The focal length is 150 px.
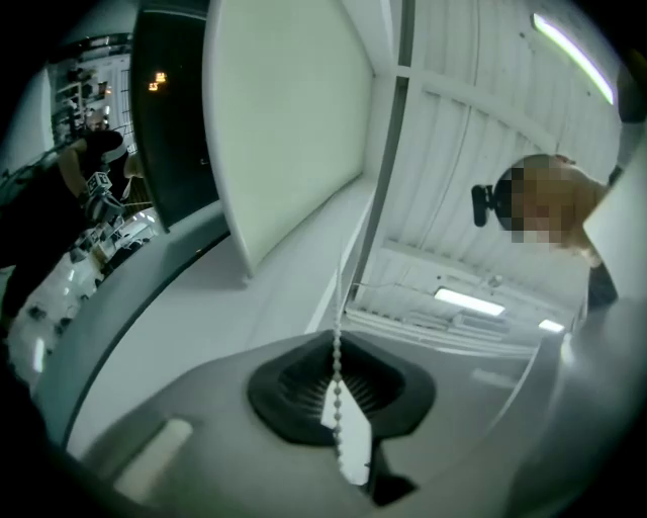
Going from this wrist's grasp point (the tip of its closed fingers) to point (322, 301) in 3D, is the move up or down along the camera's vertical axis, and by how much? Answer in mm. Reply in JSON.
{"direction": "down", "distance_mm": 36}

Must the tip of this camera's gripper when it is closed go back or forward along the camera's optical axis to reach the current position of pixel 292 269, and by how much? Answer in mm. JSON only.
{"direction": "forward", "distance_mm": 223}

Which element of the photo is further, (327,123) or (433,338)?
(433,338)

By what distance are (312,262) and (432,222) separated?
1573 millimetres

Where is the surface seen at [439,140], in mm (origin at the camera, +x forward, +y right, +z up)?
(925, 938, 999)

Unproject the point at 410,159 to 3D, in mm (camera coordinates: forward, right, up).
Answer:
(1121, 733, 878)

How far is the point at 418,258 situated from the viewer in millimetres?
1523

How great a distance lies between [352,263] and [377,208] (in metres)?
0.605

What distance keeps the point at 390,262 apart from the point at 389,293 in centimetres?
63.9

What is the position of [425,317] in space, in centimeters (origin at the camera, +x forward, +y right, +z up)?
(227.1, 166.3, -103.1)

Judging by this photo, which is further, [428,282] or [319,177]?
[428,282]

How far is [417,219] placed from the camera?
143.4 centimetres

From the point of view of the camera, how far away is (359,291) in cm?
218.9

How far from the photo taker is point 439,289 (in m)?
1.522

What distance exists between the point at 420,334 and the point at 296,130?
2866 millimetres

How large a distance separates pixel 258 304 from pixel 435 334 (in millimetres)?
2831

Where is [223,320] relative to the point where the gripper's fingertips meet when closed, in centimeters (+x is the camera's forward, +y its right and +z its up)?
(11.9, -19.5, -5.9)

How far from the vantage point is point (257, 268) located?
32.6 cm

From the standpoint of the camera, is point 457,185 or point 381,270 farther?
point 381,270

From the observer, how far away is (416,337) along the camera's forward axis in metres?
2.203

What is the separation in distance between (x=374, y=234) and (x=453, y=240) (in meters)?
0.913

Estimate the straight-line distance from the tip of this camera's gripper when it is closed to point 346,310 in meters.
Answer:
2.372

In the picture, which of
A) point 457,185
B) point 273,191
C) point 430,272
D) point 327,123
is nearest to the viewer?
point 273,191

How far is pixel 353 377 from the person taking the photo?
8.6cm

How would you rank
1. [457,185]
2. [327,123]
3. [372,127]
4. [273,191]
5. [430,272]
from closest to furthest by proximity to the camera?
[273,191]
[327,123]
[372,127]
[457,185]
[430,272]

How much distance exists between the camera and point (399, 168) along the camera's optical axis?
1058 millimetres

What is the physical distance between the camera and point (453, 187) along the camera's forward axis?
1118mm
